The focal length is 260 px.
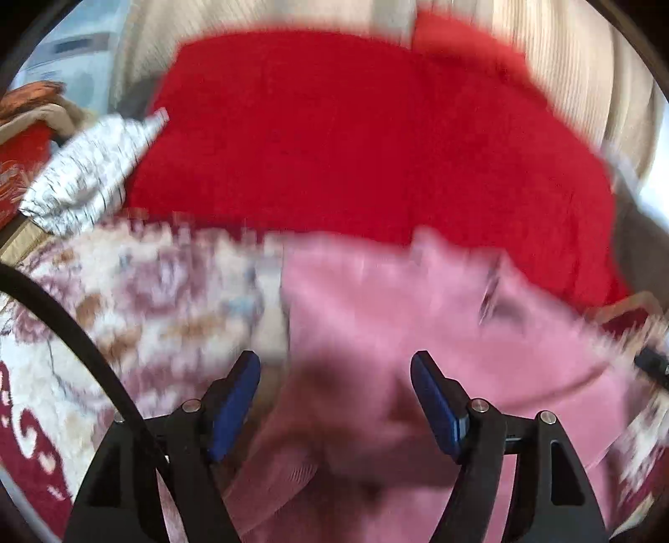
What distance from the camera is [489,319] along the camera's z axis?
0.251 meters

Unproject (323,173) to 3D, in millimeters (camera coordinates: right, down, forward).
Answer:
(-15, -189, 397)

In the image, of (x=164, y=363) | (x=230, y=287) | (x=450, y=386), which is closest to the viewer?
(x=450, y=386)

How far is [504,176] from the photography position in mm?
394

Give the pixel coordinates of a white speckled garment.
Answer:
[88, 167]

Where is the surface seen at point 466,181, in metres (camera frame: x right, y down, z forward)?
(0.245, -0.194, 0.399)

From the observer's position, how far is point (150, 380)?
0.141 m

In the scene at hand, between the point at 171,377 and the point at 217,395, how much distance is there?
10.4 centimetres

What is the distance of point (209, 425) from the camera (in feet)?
0.212

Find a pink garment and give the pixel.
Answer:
(397,318)

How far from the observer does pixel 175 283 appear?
0.770 ft

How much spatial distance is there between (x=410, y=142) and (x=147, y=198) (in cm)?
51.6

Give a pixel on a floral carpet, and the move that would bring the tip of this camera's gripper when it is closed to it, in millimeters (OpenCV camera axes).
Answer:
(138, 293), offset (-202, -29, 82)

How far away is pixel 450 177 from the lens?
400 mm

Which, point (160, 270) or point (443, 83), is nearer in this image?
point (160, 270)

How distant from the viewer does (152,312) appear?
7.70 inches

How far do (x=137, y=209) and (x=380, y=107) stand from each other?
1.696ft

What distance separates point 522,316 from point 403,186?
0.915 feet

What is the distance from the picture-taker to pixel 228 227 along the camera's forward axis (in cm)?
36.1

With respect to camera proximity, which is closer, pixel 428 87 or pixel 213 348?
pixel 213 348

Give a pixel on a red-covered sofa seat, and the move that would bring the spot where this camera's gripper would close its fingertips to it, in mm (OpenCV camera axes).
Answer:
(356,134), offset (41, -304, 265)
